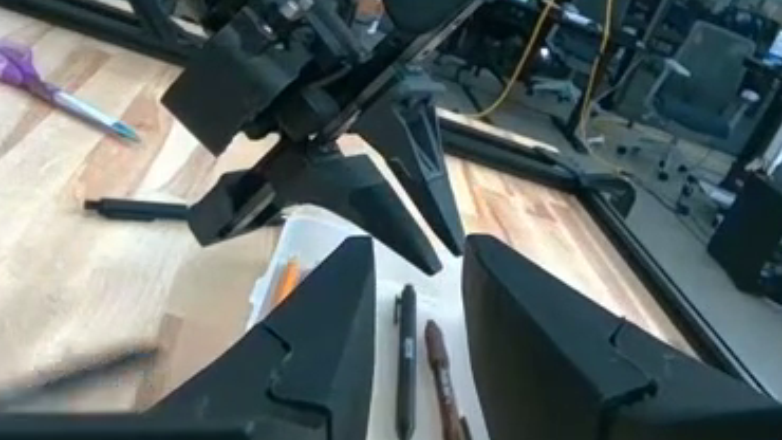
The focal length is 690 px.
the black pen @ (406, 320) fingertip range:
33.6 cm.
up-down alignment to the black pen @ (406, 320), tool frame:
Down 19.5 cm.
